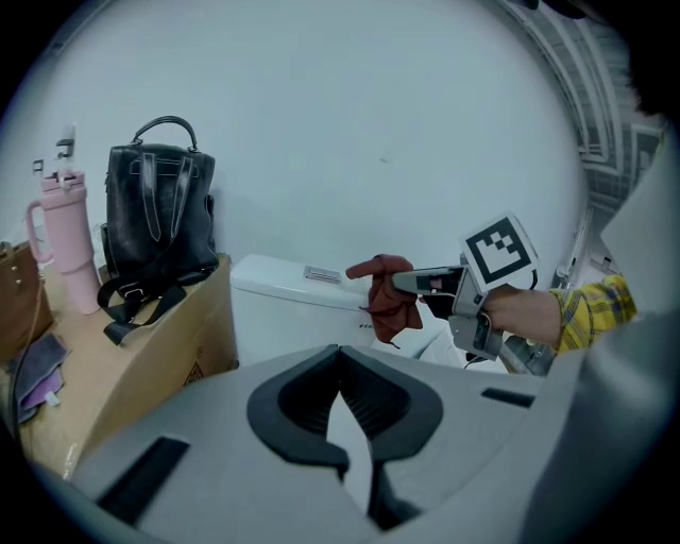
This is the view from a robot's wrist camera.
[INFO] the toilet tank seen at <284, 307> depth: 12.0 in
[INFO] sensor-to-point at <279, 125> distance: 13.0 in
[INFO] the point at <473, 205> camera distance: 18.9 in
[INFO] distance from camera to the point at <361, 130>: 14.1 in
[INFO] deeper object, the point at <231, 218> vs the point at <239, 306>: the point at <231, 218>
